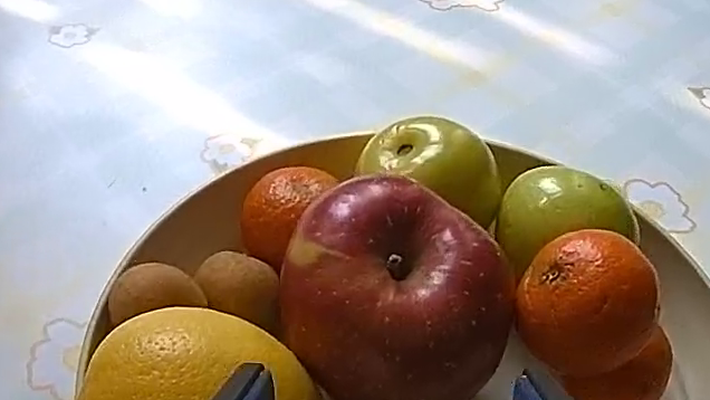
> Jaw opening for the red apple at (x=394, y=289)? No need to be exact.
About 6 cm across.
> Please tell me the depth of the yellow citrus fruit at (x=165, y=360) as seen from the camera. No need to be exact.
I'd estimate 18 cm.
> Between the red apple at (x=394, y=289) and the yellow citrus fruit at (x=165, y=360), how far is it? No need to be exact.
Just about 6 cm.
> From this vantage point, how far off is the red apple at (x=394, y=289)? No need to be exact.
It's 20 cm away.
